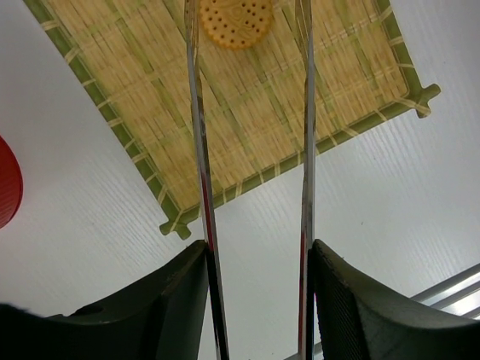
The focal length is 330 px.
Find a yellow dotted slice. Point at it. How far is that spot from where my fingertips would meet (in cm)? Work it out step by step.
Where the fingertips would meet: at (258, 248), depth ≈ 14.9 cm
Yellow dotted slice: at (233, 23), depth ≈ 21.7 cm
Forward = object depth - fingertip depth = 21.7 - 14.9 = 6.8 cm
Right of the fingertips ≈ -1.6 cm
Down from the fingertips ≈ -13.8 cm
Straight-line distance = sqrt(forward^2 + right^2 + down^2) = sqrt(6.8^2 + (-1.6)^2 + (-13.8)^2) = 15.5 cm
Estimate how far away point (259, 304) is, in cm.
31.1
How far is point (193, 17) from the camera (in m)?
0.223
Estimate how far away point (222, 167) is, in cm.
25.7
